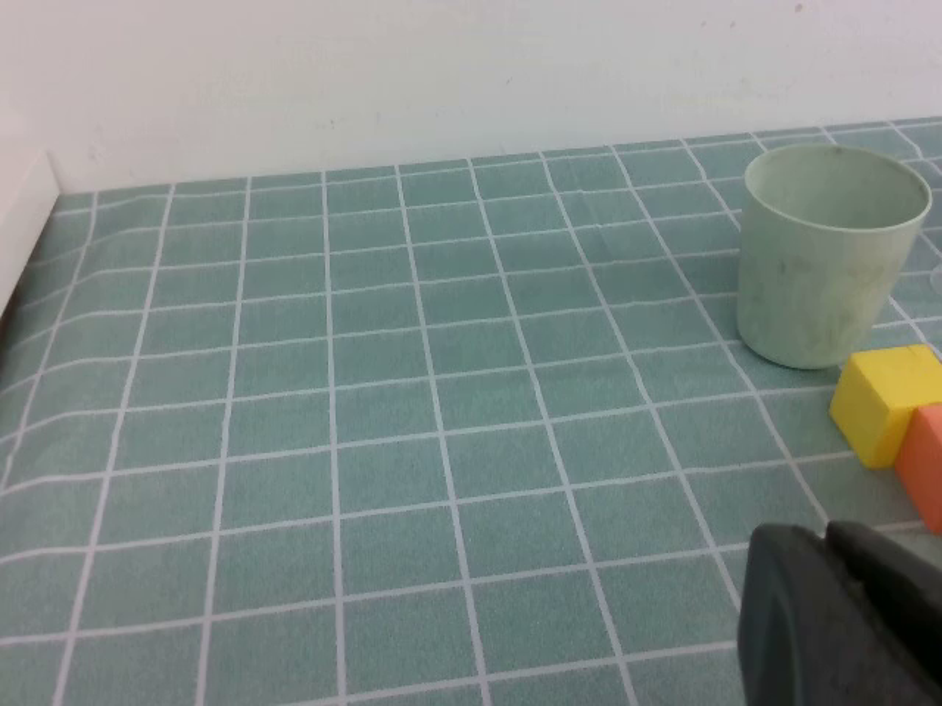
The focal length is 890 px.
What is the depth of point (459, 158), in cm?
63.9
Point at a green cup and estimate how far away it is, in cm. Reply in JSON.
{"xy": [805, 293], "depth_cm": 40.4}
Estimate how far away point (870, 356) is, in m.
0.39
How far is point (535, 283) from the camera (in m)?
0.51
